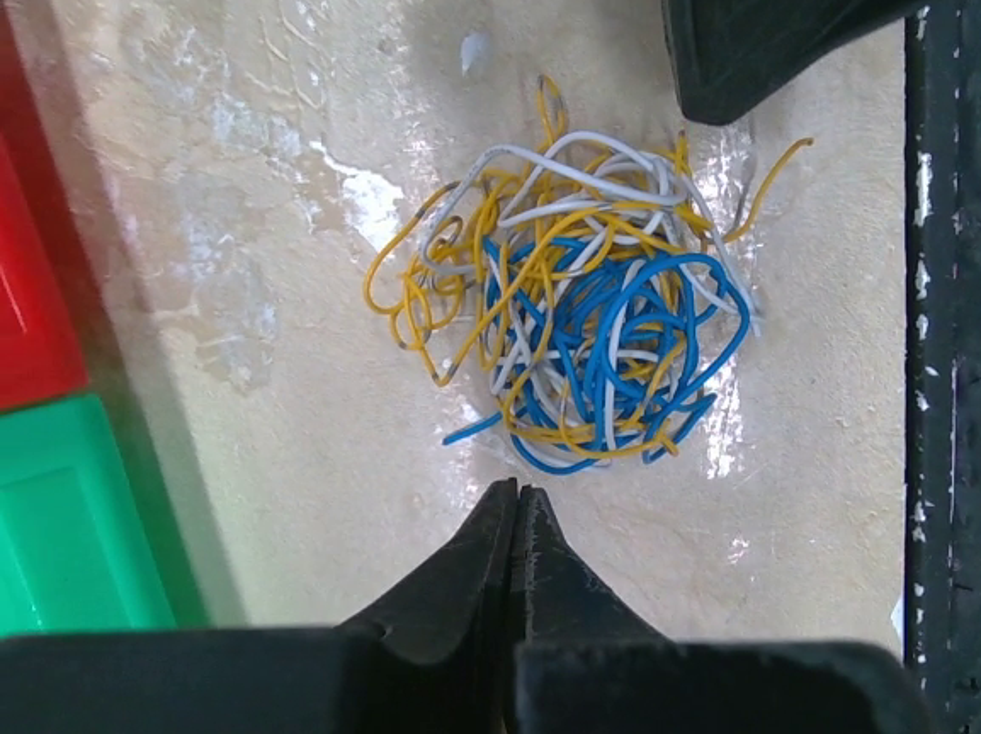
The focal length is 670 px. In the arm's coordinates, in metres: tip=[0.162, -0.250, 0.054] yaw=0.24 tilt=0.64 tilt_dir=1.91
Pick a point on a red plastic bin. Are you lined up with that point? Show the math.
Red plastic bin: pixel (43, 367)
Spot straight below the gripper: (534, 445)
Gap right in the image ~ -0.112 m
Gap up in the image ~ 0.026 m
Image right, in the arm's axes = (cos(yaw), sin(yaw)) = (cos(0.24), sin(0.24)) = (0.971, 0.238)
Image up, in the arm's axes = (-sin(yaw), cos(yaw)) = (-0.238, 0.971)
Move = gap right * image right + gap up * image up = -0.112 * (0.971, 0.238) + 0.026 * (-0.238, 0.971) = (-0.115, -0.001) m
New position = tip + move = (0.162, -0.250) + (-0.115, -0.001) = (0.047, -0.251) m
Distance to move = sqrt((-0.115)**2 + (-0.001)**2) = 0.115 m
Lined up (within 0.02 m)? 0.115 >= 0.02, so no
